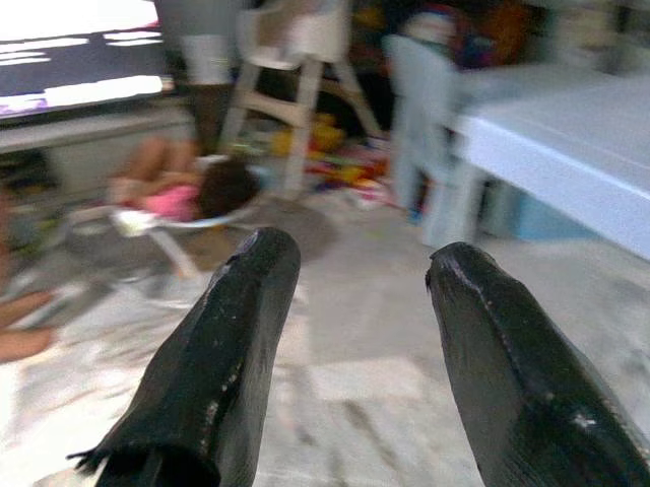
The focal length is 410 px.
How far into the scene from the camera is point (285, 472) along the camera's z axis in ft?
2.73

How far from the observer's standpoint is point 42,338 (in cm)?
107.3

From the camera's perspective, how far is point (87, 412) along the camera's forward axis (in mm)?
942

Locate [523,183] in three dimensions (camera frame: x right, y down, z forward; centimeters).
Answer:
(17.3, -4.8, 35.6)

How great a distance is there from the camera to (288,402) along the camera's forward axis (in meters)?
0.94

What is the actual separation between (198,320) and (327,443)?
91.3 cm

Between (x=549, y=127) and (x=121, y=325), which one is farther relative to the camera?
(x=121, y=325)

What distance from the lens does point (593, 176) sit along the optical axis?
0.973 ft

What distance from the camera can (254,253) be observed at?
0.09m

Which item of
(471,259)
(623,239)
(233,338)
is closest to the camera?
(233,338)

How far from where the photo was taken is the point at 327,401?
94.5 cm

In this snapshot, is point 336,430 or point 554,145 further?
point 336,430

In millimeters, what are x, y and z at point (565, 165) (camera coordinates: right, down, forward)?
(185, -55, 314)

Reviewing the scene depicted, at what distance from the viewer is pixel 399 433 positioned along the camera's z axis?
885 mm

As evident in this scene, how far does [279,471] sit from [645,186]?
0.82m

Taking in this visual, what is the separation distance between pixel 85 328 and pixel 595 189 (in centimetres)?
125.1
